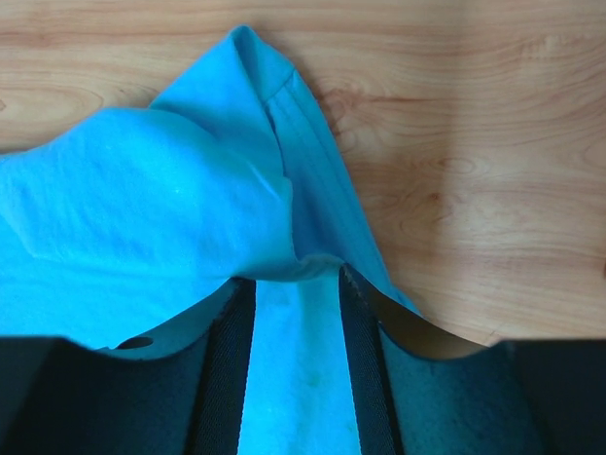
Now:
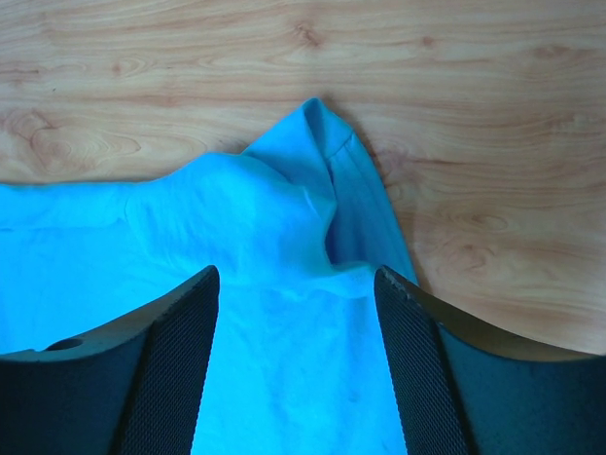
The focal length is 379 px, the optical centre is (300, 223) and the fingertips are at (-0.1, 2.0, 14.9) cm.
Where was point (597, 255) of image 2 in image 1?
[568, 192]
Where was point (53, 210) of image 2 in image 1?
out of view
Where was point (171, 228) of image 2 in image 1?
[59, 214]
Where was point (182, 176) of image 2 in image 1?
[71, 144]
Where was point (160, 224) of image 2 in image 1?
[42, 209]
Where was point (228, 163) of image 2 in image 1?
[137, 122]
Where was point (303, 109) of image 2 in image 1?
[232, 43]
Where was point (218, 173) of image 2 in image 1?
[125, 138]
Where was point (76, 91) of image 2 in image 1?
out of view
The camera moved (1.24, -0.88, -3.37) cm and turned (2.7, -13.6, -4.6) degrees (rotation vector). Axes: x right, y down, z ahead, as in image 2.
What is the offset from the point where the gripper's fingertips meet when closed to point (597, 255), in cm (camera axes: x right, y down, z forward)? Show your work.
In image 1: (568, 192)
Lens distortion: small
Corrected for the turn = (568, 192) rotated by (-2.7, 13.6, 4.6) degrees = (735, 236)
Shift in x = 735 - 597 = 138 px
Pixels from centre = 735 - 300 = 435 px
Depth = (focal length * move right - pixels from centre * move ahead) / shift = (379 * 1.24 - 435 * (-3.37)) / 138 = (469.96 - (-1465.95)) / 138 = 1935.91 / 138 = 14.0 cm
Right of the camera ≈ 11.2 cm
Down from the camera ≈ 1.2 cm
From the fingertips = (right, down, depth) - fingertips = (11.2, 1.2, 14.0) - (-0.1, 2.0, 14.9) = (11.3, -0.8, -0.9) cm
Would closing now pinch that exact spot? no
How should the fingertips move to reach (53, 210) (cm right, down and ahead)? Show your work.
In image 1: out of view, so can't triangulate
Depth by eye ≈ 30.9 cm
Right of the camera ≈ -20.5 cm
Down from the camera ≈ -1.0 cm
From the fingertips = (right, down, depth) - fingertips = (-20.5, -1.0, 30.9) - (-0.1, 2.0, 14.9) = (-20.4, -3.0, 16.0) cm
Would closing now pinch that exact spot? no
